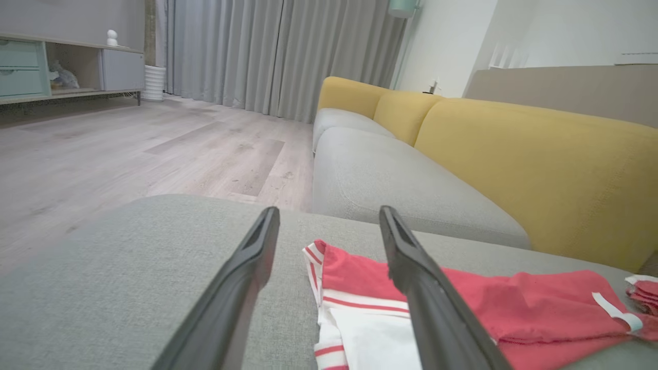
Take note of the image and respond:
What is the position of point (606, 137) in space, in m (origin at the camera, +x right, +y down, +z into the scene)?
(0.693, -0.145, 0.587)

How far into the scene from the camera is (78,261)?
0.24 meters

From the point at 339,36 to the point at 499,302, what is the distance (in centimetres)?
364.0

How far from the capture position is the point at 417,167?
36.18 inches

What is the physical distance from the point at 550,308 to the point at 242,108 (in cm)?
373.2

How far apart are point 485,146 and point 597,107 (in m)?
0.40

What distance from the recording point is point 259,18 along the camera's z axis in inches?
119.59

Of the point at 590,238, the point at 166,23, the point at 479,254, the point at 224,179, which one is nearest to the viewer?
the point at 479,254

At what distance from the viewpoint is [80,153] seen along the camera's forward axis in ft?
4.02

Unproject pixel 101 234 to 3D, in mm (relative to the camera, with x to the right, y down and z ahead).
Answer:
(-267, 46, 286)

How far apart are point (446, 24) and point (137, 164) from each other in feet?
8.34

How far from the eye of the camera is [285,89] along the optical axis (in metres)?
3.39

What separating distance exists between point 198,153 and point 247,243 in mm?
1710

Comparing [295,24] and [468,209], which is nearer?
[468,209]

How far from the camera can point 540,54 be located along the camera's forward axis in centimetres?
143.8

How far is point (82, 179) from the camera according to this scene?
1.02 meters

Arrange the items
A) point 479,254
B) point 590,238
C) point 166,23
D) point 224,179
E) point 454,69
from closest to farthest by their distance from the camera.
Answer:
point 479,254
point 590,238
point 224,179
point 454,69
point 166,23

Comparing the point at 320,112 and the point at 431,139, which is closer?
the point at 431,139

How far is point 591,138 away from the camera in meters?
0.61

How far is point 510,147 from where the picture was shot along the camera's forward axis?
85.4 cm

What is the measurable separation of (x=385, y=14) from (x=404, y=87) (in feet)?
3.56

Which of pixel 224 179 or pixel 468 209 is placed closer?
pixel 468 209

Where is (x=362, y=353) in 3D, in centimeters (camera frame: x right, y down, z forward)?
(2.6, 12.1, 18.9)
